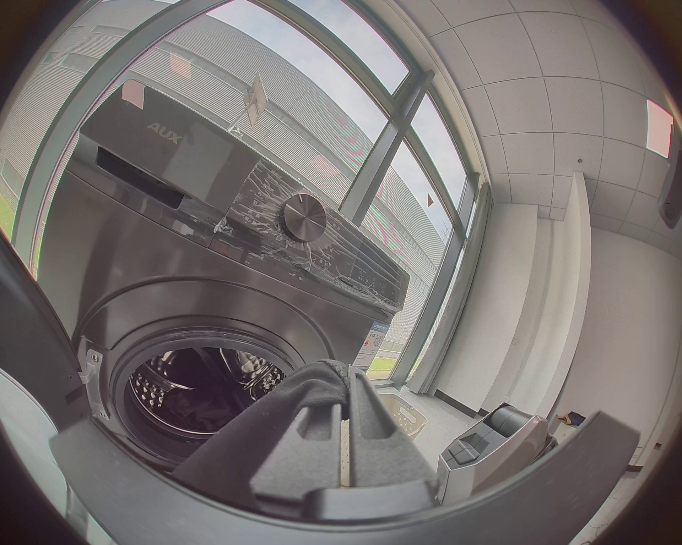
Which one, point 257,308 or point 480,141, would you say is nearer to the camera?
point 257,308

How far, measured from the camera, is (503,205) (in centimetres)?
202.5

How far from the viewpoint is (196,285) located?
0.171 metres

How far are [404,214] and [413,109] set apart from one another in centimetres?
82.5

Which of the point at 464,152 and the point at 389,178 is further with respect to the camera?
the point at 464,152

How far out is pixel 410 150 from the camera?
1284 mm

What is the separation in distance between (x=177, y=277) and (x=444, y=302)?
2.312 meters

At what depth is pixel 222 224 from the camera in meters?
0.167

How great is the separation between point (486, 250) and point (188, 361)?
2856mm

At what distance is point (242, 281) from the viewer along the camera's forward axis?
198 mm

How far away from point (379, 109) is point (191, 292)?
159.6 cm

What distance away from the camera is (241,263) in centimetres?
19.2

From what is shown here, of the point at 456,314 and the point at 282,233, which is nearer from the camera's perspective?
the point at 282,233

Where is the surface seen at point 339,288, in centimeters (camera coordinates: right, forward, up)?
(-0.2, 27.7, -2.4)

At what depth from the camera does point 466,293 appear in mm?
1906

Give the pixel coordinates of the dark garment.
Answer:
[285, 412]

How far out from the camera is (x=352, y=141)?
103.4 cm

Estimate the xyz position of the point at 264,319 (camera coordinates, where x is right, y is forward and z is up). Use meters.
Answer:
(-0.101, 0.231, -0.063)
